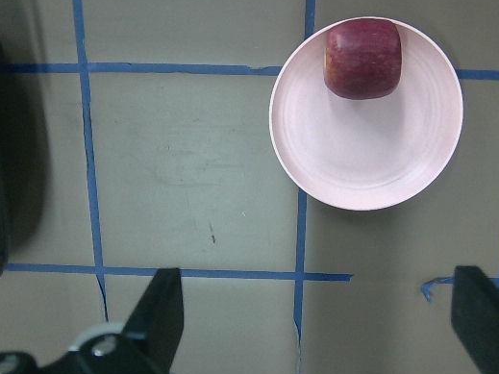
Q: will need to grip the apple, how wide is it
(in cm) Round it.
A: ~7 centimetres
